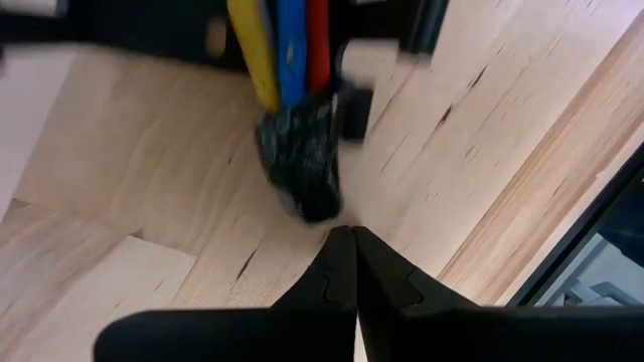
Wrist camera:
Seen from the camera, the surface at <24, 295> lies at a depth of 81 millimetres.
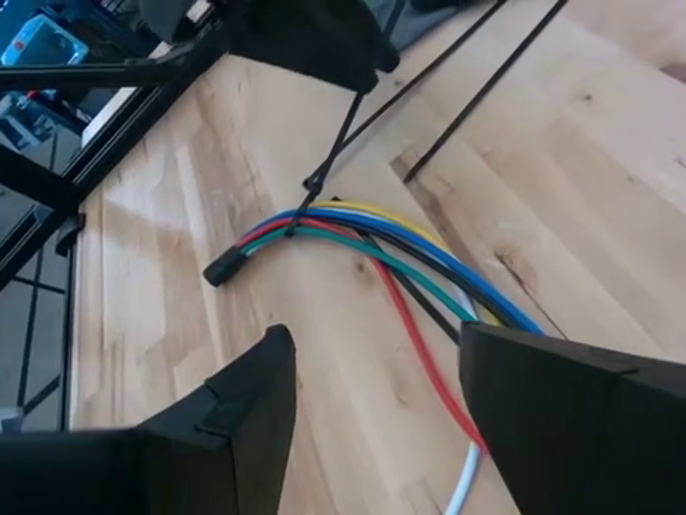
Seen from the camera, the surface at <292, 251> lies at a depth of 327 millimetres.
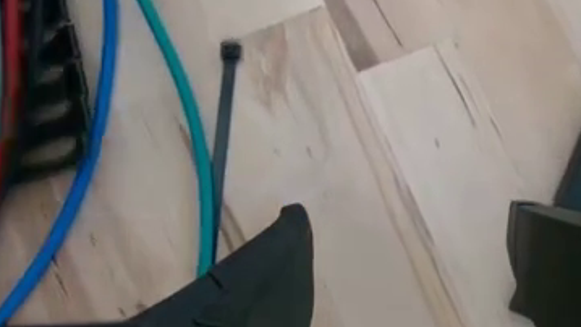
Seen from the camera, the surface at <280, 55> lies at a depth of 205 millimetres.
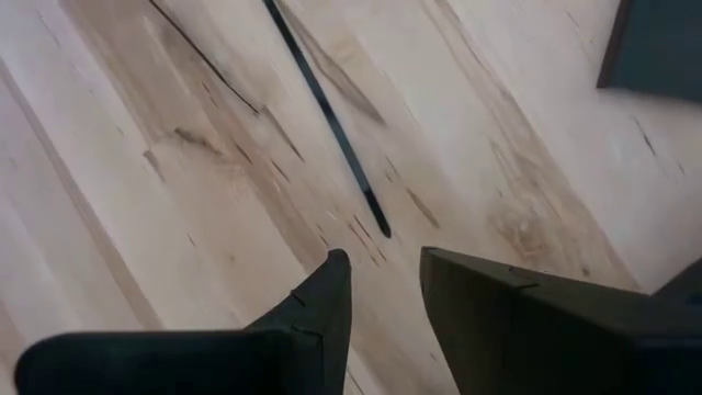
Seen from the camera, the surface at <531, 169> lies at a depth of 169 millimetres.
